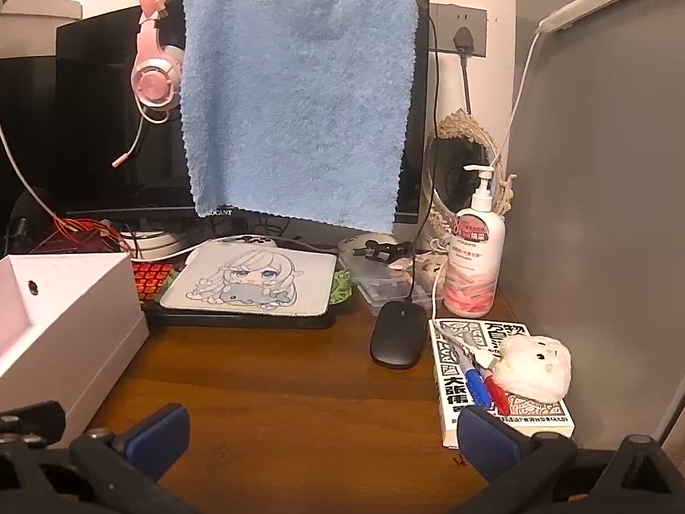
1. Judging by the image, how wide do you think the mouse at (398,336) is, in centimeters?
Approximately 6.0 centimeters
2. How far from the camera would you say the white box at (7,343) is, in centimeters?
Approximately 46.3 centimeters
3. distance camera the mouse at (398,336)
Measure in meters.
Approximately 0.476 meters
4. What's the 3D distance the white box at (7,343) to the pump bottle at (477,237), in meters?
Approximately 0.639 meters
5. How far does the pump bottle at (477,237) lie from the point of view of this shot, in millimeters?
Approximately 495 millimeters
